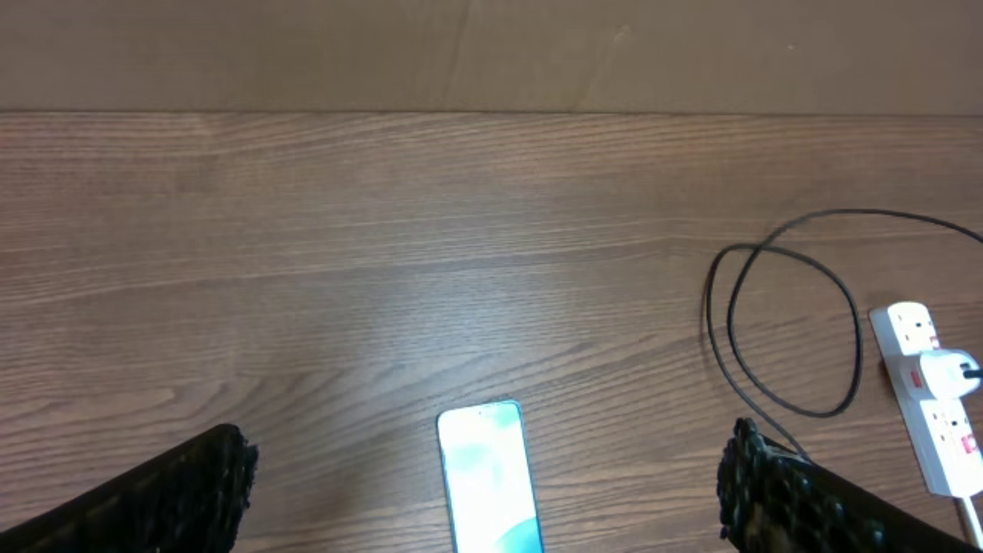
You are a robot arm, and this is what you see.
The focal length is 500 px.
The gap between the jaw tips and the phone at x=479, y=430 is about 14.3 inches.
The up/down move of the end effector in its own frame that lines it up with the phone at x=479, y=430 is 9.6 inches down.
